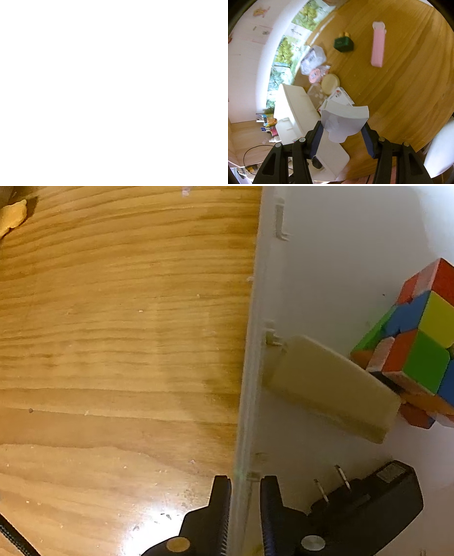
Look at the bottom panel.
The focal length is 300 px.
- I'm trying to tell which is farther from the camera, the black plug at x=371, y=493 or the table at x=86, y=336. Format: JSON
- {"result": "table"}
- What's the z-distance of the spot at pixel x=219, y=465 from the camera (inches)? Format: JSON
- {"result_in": 7.2}
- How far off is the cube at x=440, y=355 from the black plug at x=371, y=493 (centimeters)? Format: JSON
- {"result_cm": 8.1}
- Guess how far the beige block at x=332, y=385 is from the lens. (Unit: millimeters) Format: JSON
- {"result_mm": 126}
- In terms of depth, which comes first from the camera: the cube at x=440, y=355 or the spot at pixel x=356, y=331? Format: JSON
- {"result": "cube at x=440, y=355"}
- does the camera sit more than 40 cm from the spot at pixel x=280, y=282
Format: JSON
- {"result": false}
